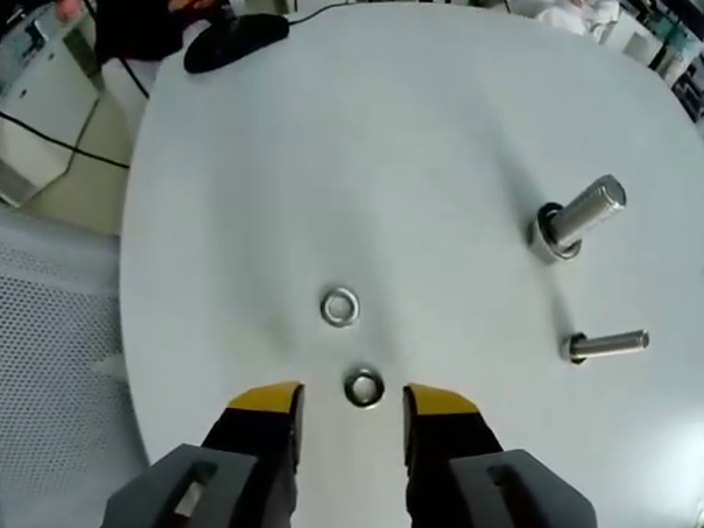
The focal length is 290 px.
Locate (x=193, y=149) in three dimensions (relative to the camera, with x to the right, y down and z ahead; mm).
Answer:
(-112, -82, 172)

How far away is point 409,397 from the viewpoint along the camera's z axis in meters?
0.092

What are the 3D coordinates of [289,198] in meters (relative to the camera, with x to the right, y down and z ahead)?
(-0.035, -0.037, 0.157)

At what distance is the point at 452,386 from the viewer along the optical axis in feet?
0.415

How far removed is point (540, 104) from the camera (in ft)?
0.612

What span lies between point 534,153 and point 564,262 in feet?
0.269

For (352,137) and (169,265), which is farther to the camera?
(352,137)

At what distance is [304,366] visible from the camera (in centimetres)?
13.1

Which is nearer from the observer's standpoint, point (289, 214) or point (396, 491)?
point (396, 491)

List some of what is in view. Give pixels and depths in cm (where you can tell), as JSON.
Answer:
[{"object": "large bolt", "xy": [583, 214], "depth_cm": 10.4}, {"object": "mesh chair", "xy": [18, 339]}, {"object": "white table", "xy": [412, 133], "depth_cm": 17.1}, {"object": "thin small bolt", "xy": [606, 344]}]

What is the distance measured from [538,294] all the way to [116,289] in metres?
0.265

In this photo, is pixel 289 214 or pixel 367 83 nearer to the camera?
pixel 289 214

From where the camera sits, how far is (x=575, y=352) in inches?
4.72

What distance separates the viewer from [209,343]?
134 mm

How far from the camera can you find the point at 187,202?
0.523 feet

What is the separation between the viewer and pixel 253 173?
0.164 metres

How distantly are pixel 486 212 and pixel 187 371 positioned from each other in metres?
0.188

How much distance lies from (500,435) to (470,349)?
52mm
